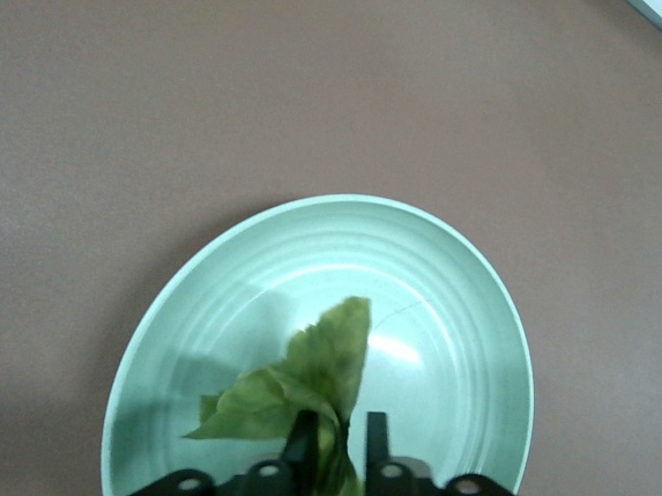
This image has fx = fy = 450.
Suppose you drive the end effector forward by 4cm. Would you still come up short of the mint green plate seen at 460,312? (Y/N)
Y
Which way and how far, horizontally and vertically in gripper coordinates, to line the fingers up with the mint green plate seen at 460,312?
5.5cm right, then 4.2cm up
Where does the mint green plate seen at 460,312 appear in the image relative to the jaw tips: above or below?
above
